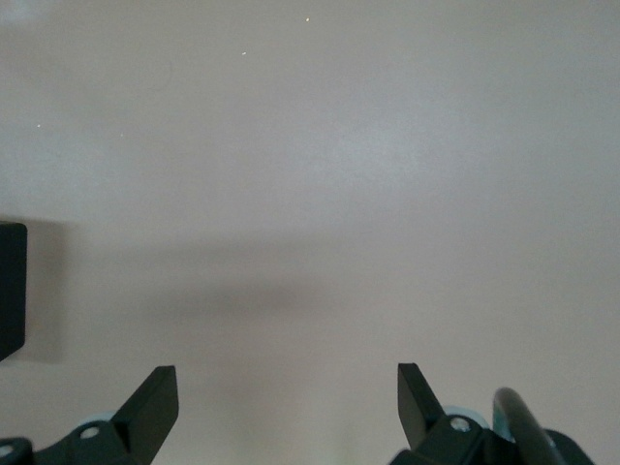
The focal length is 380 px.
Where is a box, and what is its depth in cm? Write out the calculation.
Location: (11, 291)
Endpoints: (14, 222), (14, 352)
Apparent span = 352 - 222 = 130 px
Actual span ≈ 22.4 cm
Depth = focal length * actual span / apparent span = 380 * 22.4 / 130 = 65.5 cm
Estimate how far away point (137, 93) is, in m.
0.604
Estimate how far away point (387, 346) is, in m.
0.645
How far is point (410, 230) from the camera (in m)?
0.622
